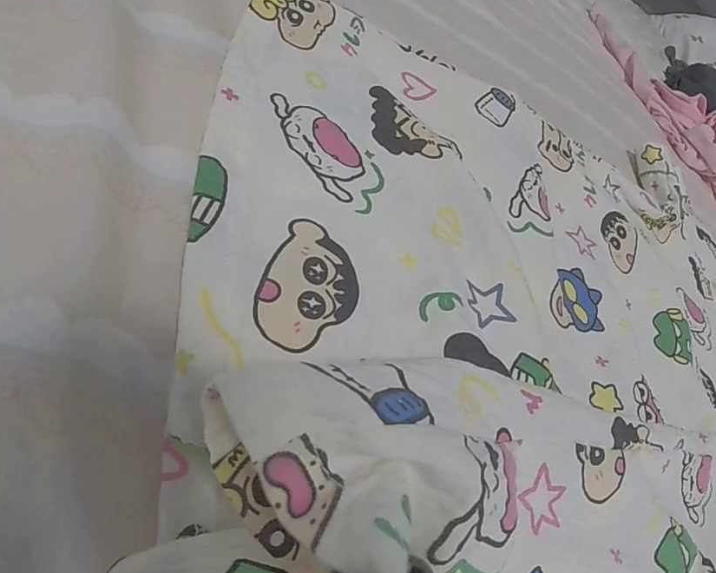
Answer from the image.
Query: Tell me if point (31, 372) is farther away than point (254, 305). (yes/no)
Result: no
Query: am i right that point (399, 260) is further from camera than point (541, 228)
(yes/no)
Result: no
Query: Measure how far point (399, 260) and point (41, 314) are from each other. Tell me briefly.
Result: About 132 millimetres.
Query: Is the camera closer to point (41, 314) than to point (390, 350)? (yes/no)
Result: yes
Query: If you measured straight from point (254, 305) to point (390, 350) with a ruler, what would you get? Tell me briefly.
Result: About 52 millimetres.
